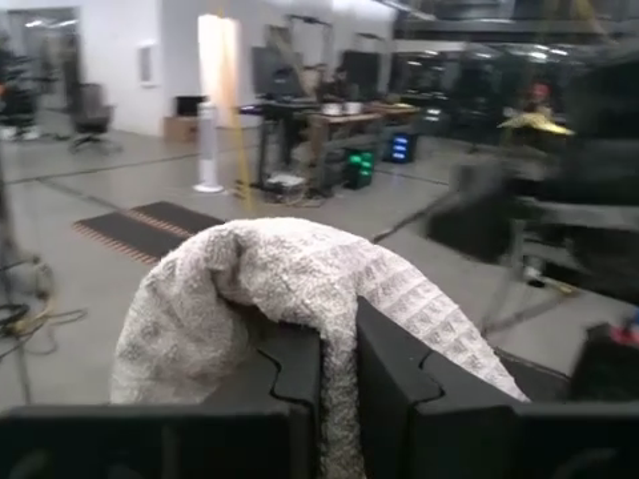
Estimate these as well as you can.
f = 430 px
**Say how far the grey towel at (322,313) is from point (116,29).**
21.3 feet

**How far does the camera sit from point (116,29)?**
17.6 feet

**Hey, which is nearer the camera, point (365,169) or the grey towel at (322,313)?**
the grey towel at (322,313)

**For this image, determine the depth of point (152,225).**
11.1 feet

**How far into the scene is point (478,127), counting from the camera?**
17.1 feet

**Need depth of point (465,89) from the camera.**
17.0 feet

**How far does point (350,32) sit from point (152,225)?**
11.5 feet

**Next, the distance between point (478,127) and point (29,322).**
16.1 feet

